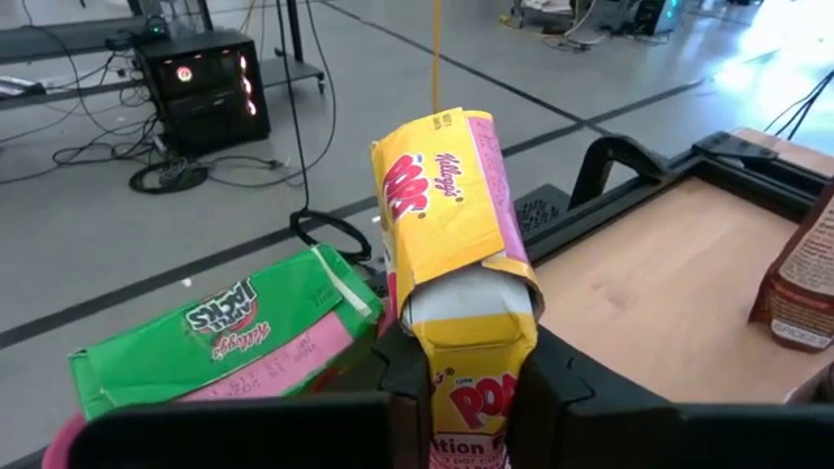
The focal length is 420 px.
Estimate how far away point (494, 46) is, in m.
3.573
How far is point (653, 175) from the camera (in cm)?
38.0
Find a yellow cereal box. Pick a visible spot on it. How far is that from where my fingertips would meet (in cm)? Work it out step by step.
Where the fingertips would meet: at (460, 312), depth ≈ 11.0 cm
Yellow cereal box: at (461, 278), depth ≈ 7.9 cm
Ahead = object depth − fingertip depth = 7.9 − 11.0 = -3.1 cm
Right of the fingertips ≈ -0.2 cm
Down from the fingertips ≈ -1.2 cm
Straight-line distance = √(ahead² + right² + down²) = √((-3.1)² + (-0.2)² + (-1.2)²) = 3.3 cm
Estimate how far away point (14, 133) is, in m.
2.157
